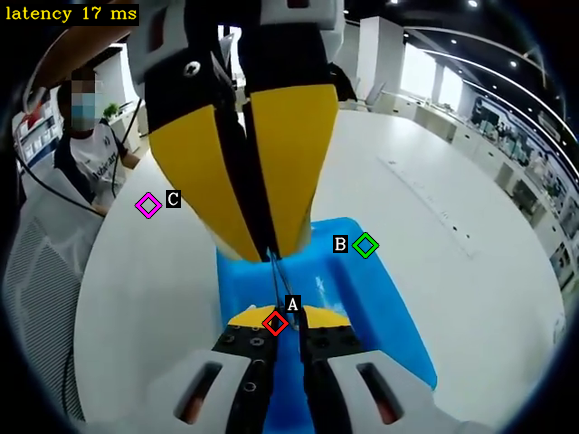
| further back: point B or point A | Point B |
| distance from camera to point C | 0.26 metres |
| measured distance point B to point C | 0.32 metres |
